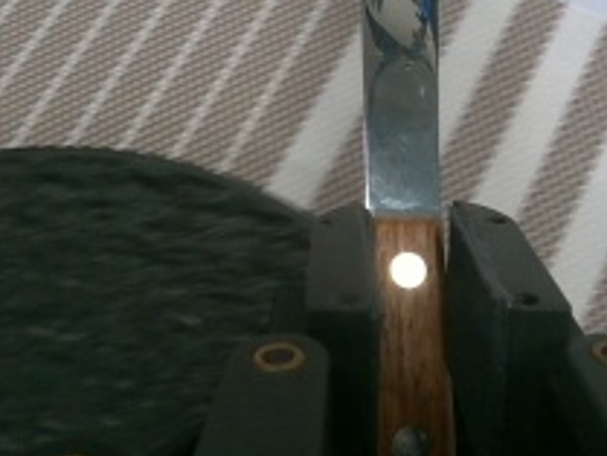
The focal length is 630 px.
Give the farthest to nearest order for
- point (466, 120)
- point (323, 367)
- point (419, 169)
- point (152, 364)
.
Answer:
1. point (466, 120)
2. point (152, 364)
3. point (419, 169)
4. point (323, 367)

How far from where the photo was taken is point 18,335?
136 mm

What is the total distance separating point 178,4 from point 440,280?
0.376 ft

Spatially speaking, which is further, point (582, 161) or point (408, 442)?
point (582, 161)

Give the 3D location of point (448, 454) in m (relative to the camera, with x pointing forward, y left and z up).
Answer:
(0.086, -0.020, -0.031)

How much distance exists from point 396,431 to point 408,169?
0.135 feet

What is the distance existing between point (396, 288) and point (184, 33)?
105mm

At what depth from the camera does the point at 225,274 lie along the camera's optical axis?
130mm

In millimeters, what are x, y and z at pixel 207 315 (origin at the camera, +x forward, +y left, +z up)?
(131, 19, -18)

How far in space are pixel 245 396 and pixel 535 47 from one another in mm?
128

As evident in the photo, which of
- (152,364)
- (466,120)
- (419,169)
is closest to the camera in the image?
(419,169)

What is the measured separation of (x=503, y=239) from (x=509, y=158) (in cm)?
6.5

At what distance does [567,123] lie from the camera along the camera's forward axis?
149mm

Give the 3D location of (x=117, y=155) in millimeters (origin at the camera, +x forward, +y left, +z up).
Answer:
(133, 38, 15)

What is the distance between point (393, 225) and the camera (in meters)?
0.100

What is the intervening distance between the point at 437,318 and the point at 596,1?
11.2 cm

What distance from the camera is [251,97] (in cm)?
16.0

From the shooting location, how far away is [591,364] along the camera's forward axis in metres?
0.067

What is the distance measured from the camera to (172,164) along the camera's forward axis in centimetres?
13.1

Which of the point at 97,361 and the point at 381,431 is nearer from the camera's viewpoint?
the point at 381,431

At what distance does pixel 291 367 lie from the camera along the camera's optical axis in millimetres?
70

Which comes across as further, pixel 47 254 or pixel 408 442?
pixel 47 254

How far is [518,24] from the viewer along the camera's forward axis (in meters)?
0.158
